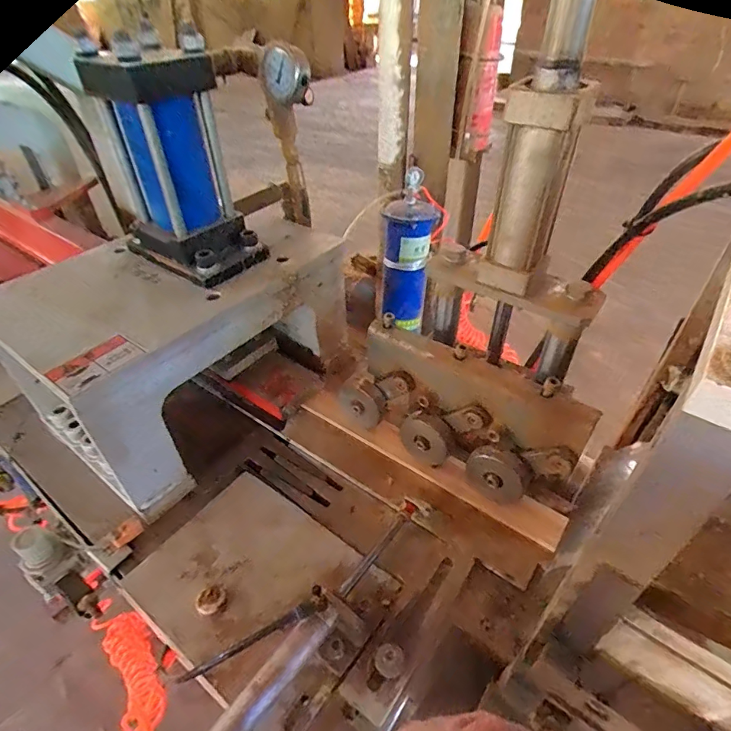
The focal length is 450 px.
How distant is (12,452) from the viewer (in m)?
0.73

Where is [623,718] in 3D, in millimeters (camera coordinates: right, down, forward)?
(168, 230, 293)

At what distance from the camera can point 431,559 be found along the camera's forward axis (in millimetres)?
541

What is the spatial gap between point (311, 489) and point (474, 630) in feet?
0.88

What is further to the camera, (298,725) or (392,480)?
(392,480)

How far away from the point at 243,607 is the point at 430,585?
0.700ft

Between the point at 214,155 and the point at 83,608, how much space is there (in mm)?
621

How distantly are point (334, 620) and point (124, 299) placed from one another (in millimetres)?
506

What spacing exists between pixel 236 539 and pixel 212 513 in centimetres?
5.1

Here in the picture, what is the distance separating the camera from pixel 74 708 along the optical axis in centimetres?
114.3

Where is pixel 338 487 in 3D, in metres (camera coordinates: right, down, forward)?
(-0.038, 0.173, 0.635)

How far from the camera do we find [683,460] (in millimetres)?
197

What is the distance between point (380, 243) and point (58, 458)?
4.468ft

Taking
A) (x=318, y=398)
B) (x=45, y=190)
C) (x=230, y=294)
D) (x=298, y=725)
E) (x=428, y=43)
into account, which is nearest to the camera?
(x=298, y=725)

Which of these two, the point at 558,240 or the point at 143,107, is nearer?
the point at 143,107

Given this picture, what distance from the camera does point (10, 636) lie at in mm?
1280

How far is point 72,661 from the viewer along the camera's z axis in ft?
3.96

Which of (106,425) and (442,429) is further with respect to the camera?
(442,429)

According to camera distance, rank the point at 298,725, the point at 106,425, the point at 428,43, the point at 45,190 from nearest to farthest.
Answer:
1. the point at 298,725
2. the point at 106,425
3. the point at 45,190
4. the point at 428,43

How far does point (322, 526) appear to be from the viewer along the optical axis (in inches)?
23.08

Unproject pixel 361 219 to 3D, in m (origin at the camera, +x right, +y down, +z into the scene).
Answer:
(-0.013, -0.530, 1.641)

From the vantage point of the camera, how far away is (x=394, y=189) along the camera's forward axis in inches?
61.78

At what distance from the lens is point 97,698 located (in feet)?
3.79
